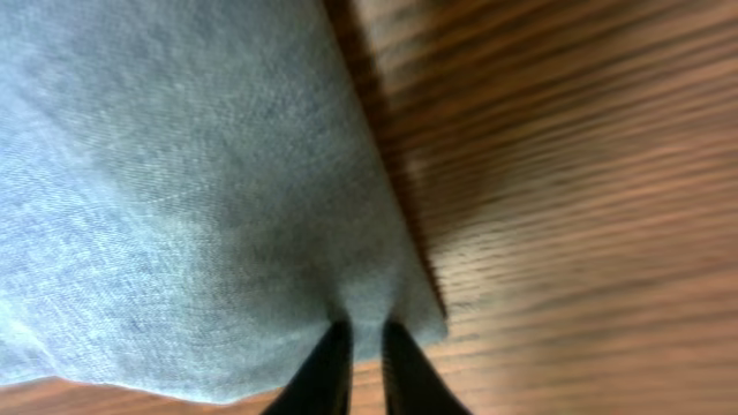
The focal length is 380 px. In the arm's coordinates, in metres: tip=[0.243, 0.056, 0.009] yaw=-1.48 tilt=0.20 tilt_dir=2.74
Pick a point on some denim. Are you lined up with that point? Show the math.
Denim: at (203, 232)
Where the gripper would land: (368, 312)
Offset right in the image ≈ -0.041 m
Offset up in the image ≈ 0.026 m
Image right, in the arm's axes = (cos(yaw), sin(yaw)) = (cos(-1.48), sin(-1.48)) = (0.091, -0.996)
Image up, in the arm's axes = (-sin(yaw), cos(yaw)) = (0.996, 0.091)
Move = offset right * image right + offset up * image up = -0.041 * (0.091, -0.996) + 0.026 * (0.996, 0.091) = (0.022, 0.043) m
Goal = tip + move = (0.243, 0.056) + (0.022, 0.043) = (0.265, 0.099) m
Distance to move = sqrt(0.022^2 + 0.043^2) = 0.048 m
Lined up (within 0.02 m)? 0.048 >= 0.02, so no
